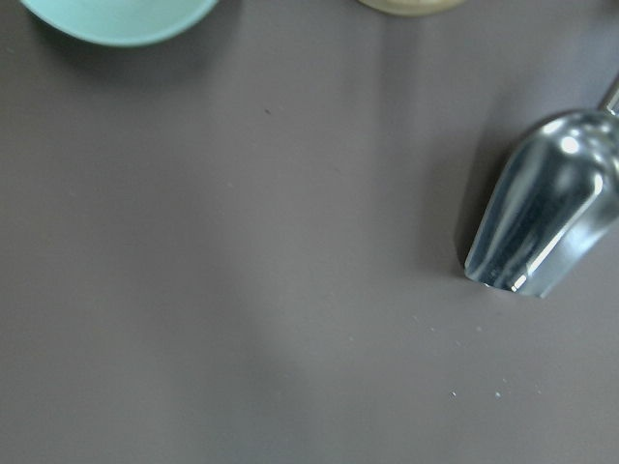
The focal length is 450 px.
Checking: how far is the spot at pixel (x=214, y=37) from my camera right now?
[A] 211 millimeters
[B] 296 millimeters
B
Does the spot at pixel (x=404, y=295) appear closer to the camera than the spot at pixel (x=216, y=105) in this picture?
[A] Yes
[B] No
B
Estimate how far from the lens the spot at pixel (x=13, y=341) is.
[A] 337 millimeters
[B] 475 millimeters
A
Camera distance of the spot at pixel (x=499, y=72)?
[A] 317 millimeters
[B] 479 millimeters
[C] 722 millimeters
A
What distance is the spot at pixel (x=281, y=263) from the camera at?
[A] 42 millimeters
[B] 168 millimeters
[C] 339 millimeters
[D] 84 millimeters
C
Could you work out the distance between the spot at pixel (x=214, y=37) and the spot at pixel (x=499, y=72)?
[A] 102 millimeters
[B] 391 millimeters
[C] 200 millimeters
C
